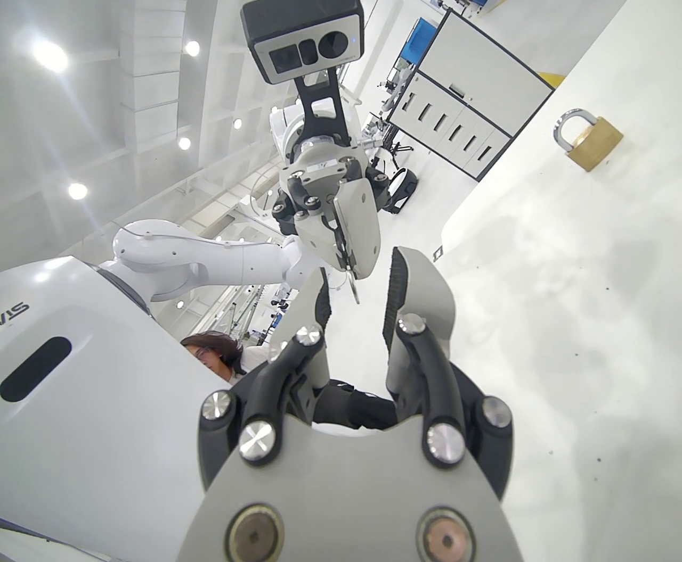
farther-by point (313, 290) vs point (498, 418) ... 4.9 cm
dist point (563, 292) to point (80, 179) ... 427.1 cm
camera depth of the brass padlock ... 24.1 cm
